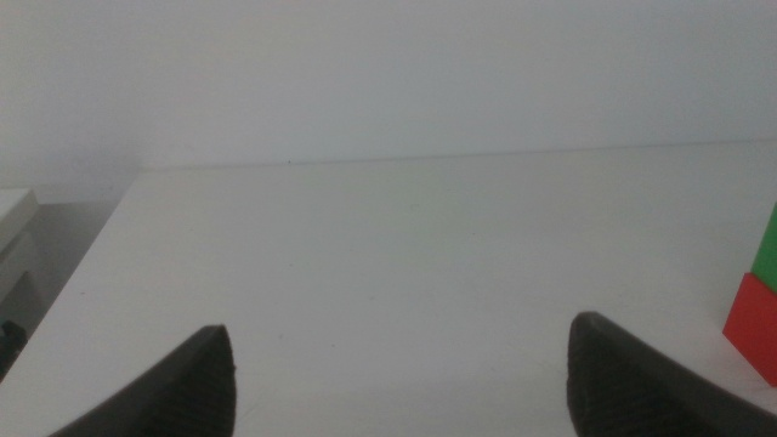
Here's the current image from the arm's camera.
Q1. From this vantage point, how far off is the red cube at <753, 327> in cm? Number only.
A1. 35.1

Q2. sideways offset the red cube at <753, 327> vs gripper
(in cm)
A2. 22.8 to the right

